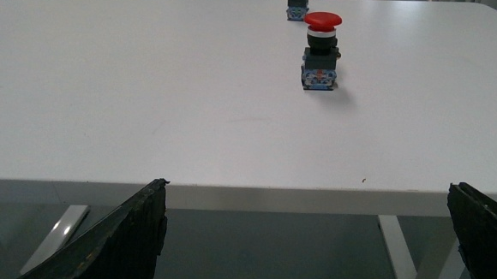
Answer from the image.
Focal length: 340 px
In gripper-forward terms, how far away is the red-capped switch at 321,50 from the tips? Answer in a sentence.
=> The gripper's remaining advance to be level with the red-capped switch at 321,50 is 25.9 centimetres.
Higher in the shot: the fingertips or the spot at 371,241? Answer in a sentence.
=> The fingertips are higher in the shot.
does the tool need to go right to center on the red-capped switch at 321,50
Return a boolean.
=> true
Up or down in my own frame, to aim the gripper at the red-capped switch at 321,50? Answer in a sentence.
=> In the end effector's frame, pointing straight at the red-capped switch at 321,50 requires the gripper to move down.
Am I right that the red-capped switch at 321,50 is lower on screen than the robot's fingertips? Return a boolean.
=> False.
